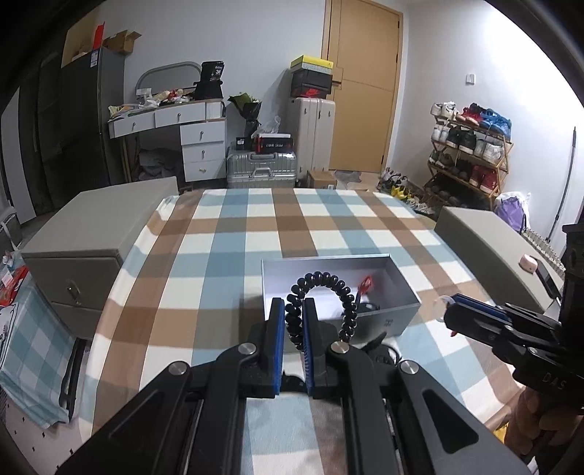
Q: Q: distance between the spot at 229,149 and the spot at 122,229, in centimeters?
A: Around 141.7 cm.
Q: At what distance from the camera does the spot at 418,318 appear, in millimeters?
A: Roughly 285 mm from the viewpoint.
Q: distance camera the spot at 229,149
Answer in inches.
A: Its depth is about 60.9 in.
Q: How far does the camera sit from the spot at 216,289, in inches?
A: 12.2 in, roughly.
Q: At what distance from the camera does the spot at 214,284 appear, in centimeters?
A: I'd estimate 31.8 cm.
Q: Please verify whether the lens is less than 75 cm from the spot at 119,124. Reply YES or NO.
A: NO
